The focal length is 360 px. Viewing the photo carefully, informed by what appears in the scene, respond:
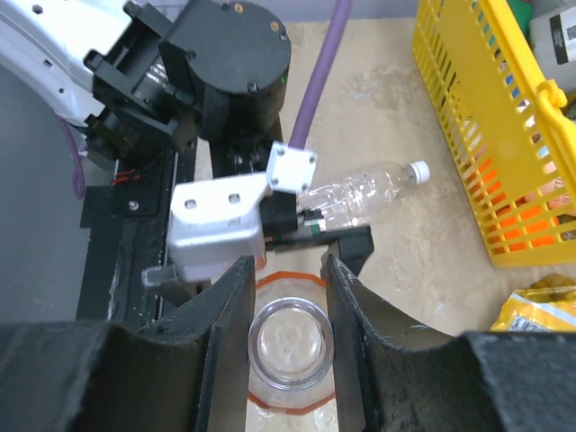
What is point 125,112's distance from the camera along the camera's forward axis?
249mm

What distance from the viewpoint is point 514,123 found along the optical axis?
0.345 meters

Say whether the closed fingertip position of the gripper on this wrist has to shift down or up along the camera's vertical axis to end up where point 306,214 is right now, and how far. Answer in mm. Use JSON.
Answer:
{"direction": "up", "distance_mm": 22}

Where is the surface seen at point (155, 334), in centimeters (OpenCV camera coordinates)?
(-2.8, 2.3, 7.1)

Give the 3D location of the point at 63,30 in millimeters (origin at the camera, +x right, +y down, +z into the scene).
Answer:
(-148, -122, 223)

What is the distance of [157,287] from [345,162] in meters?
0.382

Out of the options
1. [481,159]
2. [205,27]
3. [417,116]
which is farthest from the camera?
[417,116]

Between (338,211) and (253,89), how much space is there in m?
0.349

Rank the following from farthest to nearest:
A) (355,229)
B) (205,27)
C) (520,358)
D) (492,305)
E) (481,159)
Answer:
1. (492,305)
2. (481,159)
3. (355,229)
4. (205,27)
5. (520,358)

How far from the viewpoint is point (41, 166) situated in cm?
55.0

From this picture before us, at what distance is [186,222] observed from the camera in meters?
0.152

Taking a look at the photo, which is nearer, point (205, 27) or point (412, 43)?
point (205, 27)

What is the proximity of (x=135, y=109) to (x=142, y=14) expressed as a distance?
0.063m

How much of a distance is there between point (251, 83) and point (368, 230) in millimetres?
107

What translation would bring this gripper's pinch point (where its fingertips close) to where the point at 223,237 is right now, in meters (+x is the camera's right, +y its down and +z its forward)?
(-0.029, -0.011, 0.001)

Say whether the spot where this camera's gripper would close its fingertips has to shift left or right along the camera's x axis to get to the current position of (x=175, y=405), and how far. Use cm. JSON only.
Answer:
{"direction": "left", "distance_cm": 1.8}

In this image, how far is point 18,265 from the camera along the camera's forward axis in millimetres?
504

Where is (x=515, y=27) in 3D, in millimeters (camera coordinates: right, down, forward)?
(193, -170, 306)

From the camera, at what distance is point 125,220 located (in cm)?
51.8

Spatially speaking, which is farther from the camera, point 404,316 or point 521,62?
point 521,62

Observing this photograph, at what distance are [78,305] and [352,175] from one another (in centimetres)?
42.9

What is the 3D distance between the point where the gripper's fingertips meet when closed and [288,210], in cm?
2.5

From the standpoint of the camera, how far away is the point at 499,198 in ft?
1.351

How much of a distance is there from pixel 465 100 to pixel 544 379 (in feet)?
1.551

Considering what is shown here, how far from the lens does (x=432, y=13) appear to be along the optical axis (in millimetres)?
464

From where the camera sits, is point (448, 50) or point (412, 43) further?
point (412, 43)

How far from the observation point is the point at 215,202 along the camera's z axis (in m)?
0.159
